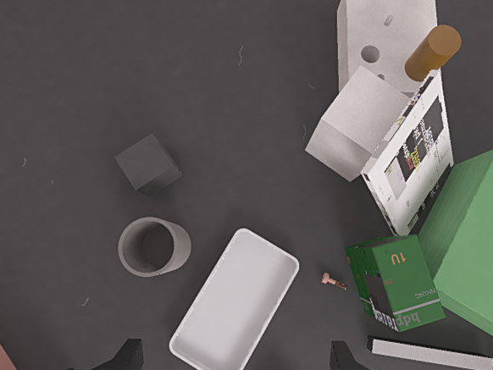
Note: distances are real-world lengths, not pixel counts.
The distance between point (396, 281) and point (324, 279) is 6.4 cm.
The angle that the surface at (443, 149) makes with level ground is 51 degrees.
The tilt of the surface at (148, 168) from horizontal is 0 degrees.
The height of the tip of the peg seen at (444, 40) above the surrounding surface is 3.5 cm.
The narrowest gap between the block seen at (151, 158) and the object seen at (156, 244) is 2.2 cm.
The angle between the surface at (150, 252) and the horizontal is 0 degrees.
